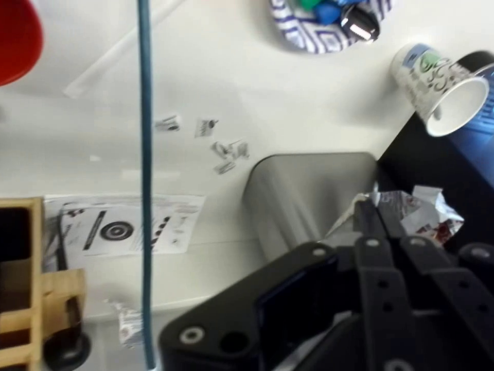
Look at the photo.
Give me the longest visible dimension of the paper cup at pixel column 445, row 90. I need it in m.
The longest visible dimension of the paper cup at pixel column 445, row 90 is 0.125 m.

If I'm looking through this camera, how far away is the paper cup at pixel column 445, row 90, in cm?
Measured from the camera, the paper cup at pixel column 445, row 90 is 45.1 cm away.

